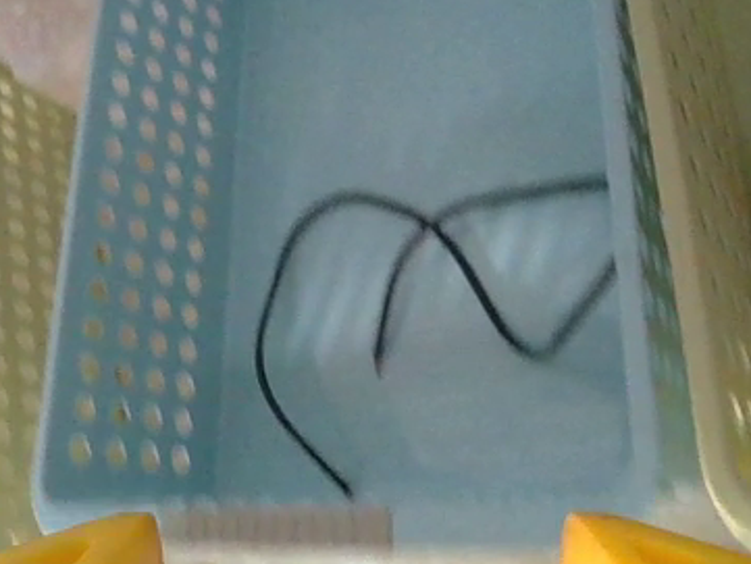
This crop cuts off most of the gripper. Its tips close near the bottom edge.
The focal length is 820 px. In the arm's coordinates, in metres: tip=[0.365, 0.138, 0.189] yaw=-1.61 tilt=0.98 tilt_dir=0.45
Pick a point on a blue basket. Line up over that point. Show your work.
Blue basket: pixel (371, 3)
Where the gripper would land: (720, 559)
Offset right in the image ≈ -0.107 m
Offset up in the image ≈ 0.231 m
Image right, in the arm's axes = (cos(yaw), sin(yaw)) = (cos(-1.61), sin(-1.61)) = (-0.039, -0.999)
Image up, in the arm's axes = (-sin(yaw), cos(yaw)) = (0.999, -0.039)
Move = offset right × image right + offset up × image up = -0.107 × (-0.039, -0.999) + 0.231 × (0.999, -0.039) = (0.235, 0.098) m
Goal = tip + move = (0.365, 0.138) + (0.235, 0.098) = (0.600, 0.236) m
Distance to move = √(0.235² + 0.098²) = 0.255 m
Already lined up (within 0.02 m)? 0.255 ≥ 0.02, so no
